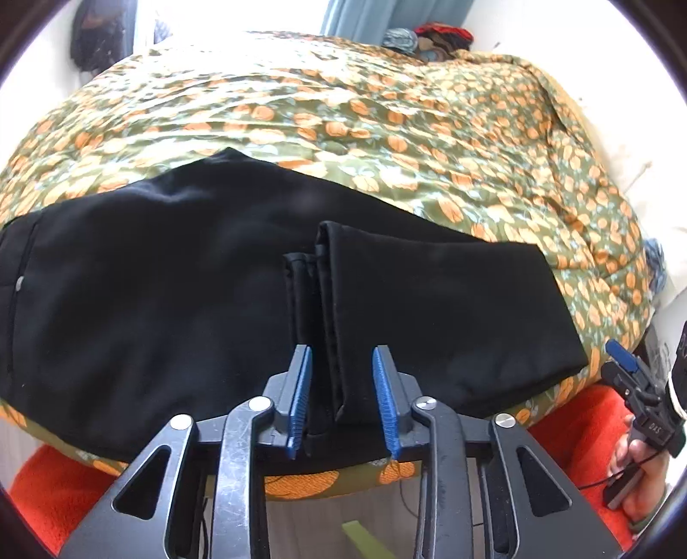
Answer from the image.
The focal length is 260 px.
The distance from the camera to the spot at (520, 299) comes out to 21.6 centimeters.
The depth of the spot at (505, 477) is 4.3 centimeters.
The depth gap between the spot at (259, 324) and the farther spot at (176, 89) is 19.0 centimeters.
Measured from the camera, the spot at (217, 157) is 20.0 centimeters away.
